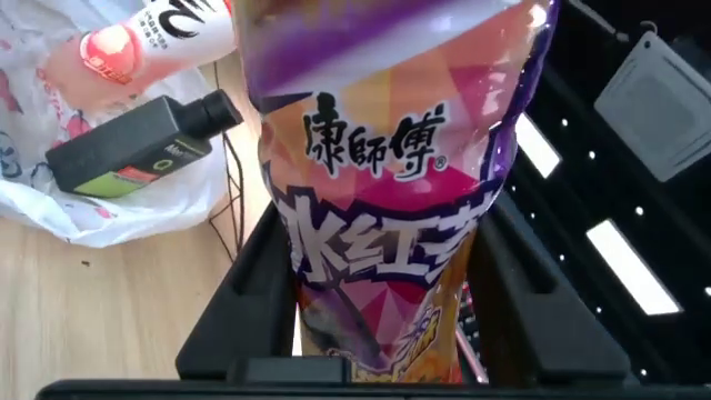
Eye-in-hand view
Question: How far into the scene is the spot at (373, 238), counting from the camera? [centimetres] Answer in a sentence.
Answer: The spot at (373, 238) appears at a camera distance of 7.6 centimetres.

Question: Depth comparison between the spot at (391, 285) and the spot at (211, 205): which is farther? Answer in a sentence.
Answer: Of the spot at (391, 285) and the spot at (211, 205), the more distant from the viewpoint is the spot at (211, 205).

Question: Which lies at the greater depth: the spot at (203, 371) or the spot at (87, 220)? Answer in a sentence.
Answer: Measured from the camera, the farther of the spot at (203, 371) and the spot at (87, 220) is the spot at (87, 220).

Question: what's the gap in depth from the spot at (314, 263) to the spot at (178, 38)
[centimetres] Answer in a sentence.
Answer: How much farther the spot at (178, 38) is than the spot at (314, 263) from the camera: 24.2 centimetres.

Question: Find the real distance, not the image one, between the spot at (211, 205) and the spot at (203, 371). [centimetres] Answer in a sentence.
Answer: The estimated distance from the spot at (203, 371) to the spot at (211, 205) is 29.5 centimetres.

Question: If you stretched a string from the spot at (373, 238) straight to the spot at (314, 263), how long would it be? [centimetres] Answer in a sentence.
Answer: distance from the spot at (373, 238) to the spot at (314, 263) is roughly 1.8 centimetres

Question: Now find how far the spot at (391, 285) is from the spot at (87, 220). [centimetres] Answer in a sentence.
Answer: Taking depth into account, the spot at (87, 220) and the spot at (391, 285) are 23.0 centimetres apart.

